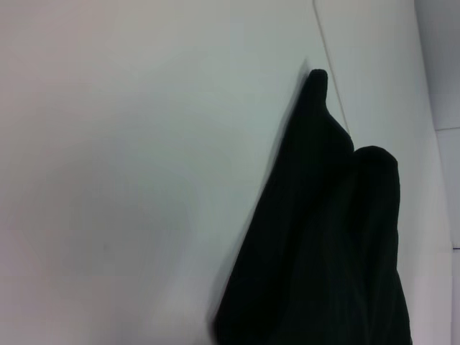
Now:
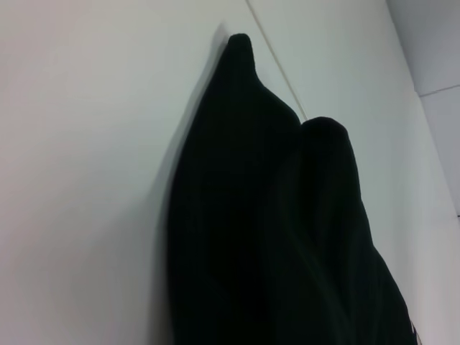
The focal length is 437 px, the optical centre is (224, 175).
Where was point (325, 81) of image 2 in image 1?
[368, 112]
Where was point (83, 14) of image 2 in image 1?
[231, 51]
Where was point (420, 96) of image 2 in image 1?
[436, 131]
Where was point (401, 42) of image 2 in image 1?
[426, 80]
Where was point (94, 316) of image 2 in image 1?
[222, 275]
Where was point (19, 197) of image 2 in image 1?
[194, 183]
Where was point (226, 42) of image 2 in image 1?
[307, 75]
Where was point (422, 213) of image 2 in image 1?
[426, 241]
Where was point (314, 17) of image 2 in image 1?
[365, 54]
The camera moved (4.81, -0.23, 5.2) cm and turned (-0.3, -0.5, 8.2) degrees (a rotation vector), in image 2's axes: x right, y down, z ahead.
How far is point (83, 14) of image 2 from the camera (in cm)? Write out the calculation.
In image 1: (231, 51)
Lens distortion: small
Without the rotation = (231, 51) rotated by (0.3, 0.5, -8.2) degrees = (217, 49)
Shift in x = 217 - 83 = 134 px
Pixels from centre = 217 - 224 = -7 px
Depth = (focal length * move right - pixels from centre * move ahead) / shift = (437 * 4.81 - (-7) * 5.2) / 134 = (2101.97 - (-36.4)) / 134 = 2138.37 / 134 = 16.0 cm
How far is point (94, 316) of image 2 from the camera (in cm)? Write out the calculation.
In image 1: (222, 275)
Lens distortion: small
Without the rotation = (222, 275) rotated by (0.3, 0.5, -8.2) degrees = (240, 272)
Shift in x = 240 - 94 = 146 px
Pixels from centre = 240 - 224 = 16 px
Depth = (focal length * move right - pixels from centre * move ahead) / shift = (437 * 4.81 - 16 * 5.2) / 146 = (2101.97 - 83.2) / 146 = 2018.77 / 146 = 13.8 cm
